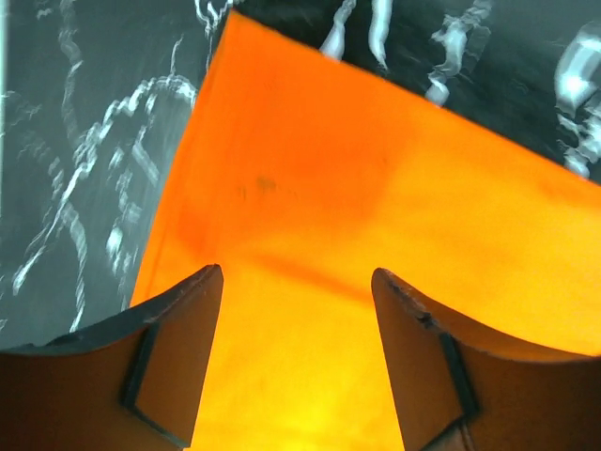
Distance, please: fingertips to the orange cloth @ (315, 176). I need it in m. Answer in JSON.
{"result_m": 0.047}
